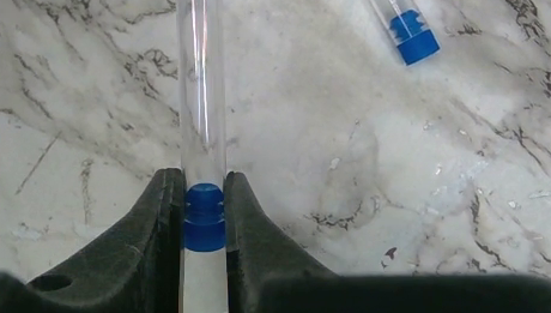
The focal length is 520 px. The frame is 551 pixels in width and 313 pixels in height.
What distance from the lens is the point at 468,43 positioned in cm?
19.0

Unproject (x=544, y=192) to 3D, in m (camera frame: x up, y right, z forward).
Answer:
(-0.012, 0.095, 0.195)

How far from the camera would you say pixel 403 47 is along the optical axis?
0.182 m

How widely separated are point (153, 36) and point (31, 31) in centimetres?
5.0

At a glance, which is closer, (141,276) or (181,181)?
(141,276)

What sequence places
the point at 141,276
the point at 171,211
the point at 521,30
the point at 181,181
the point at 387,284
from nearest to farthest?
1. the point at 387,284
2. the point at 141,276
3. the point at 171,211
4. the point at 181,181
5. the point at 521,30

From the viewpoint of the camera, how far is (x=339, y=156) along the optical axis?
0.196m

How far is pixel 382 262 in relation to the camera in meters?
0.200

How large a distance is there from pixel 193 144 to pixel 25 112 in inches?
2.75

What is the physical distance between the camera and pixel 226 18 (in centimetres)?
19.2

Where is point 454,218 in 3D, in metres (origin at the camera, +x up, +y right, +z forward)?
(-0.022, 0.064, 0.197)

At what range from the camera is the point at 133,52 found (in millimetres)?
194

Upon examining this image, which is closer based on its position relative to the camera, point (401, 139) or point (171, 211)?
point (171, 211)

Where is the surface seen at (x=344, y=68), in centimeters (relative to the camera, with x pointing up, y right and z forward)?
(3.2, 2.5, 19.2)

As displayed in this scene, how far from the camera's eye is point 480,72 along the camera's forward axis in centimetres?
19.1

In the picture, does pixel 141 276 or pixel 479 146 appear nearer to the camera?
pixel 141 276

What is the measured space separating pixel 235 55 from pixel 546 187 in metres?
0.121

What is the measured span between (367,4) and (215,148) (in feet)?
0.252

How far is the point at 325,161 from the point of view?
7.73 inches

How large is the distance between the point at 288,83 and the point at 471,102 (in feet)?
0.216

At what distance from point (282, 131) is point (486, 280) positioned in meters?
0.161

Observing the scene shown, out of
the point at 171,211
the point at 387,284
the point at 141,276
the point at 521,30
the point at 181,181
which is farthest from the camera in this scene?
the point at 521,30

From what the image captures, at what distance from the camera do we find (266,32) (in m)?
0.192
